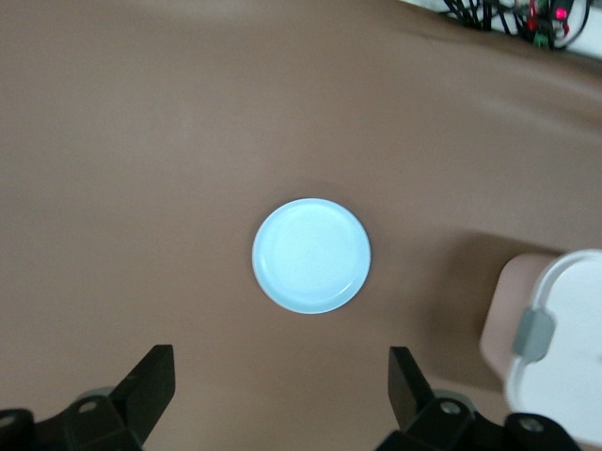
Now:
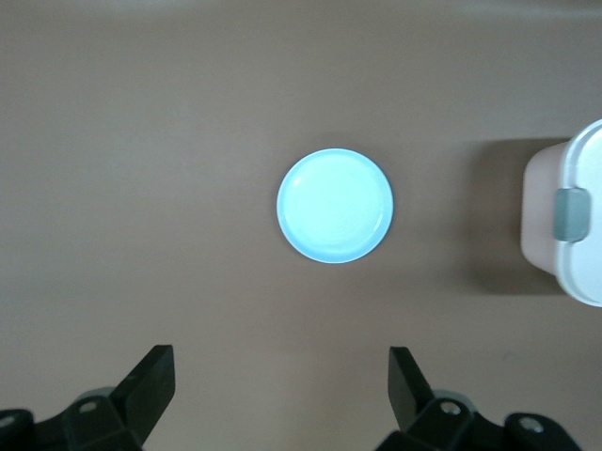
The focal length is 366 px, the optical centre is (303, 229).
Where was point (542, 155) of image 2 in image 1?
[522, 260]
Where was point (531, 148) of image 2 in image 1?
[514, 250]
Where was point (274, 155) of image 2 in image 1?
[265, 189]
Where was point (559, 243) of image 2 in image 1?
[515, 357]
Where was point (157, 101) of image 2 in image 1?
[162, 104]
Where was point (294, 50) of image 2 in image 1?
[312, 93]
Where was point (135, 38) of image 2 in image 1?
[156, 36]
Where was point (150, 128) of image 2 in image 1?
[147, 129]
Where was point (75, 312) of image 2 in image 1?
[19, 293]
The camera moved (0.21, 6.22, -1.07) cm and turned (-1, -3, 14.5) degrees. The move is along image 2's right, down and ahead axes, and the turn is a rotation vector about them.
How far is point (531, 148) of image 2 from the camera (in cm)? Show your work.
Match in image 1: (514, 250)
Lens distortion: small
With the camera's turn undone = (514, 250) rotated by (1, 3, -14.5) degrees = (538, 187)
Disparity in y = 187 - 148 = 39 px
Pixels from centre = 187 - 229 = -42 px
Depth = (focal length · move down - pixels from centre · move ahead) / disparity = (366 · 6.22 - (-42) · (-1.07)) / 39 = (2276.52 - 44.94) / 39 = 2231.58 / 39 = 57.2 cm
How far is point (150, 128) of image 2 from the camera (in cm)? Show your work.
Match in image 1: (147, 129)
Lens distortion: small
With the camera's turn undone = (147, 129) rotated by (1, 3, -14.5) degrees = (148, 164)
Disparity in y = 164 - 128 = 36 px
Pixels from centre = 164 - 229 = -65 px
Depth = (focal length · move down - pixels from centre · move ahead) / disparity = (366 · 6.22 - (-65) · (-1.07)) / 36 = (2276.52 - 69.55) / 36 = 2206.97 / 36 = 61.3 cm
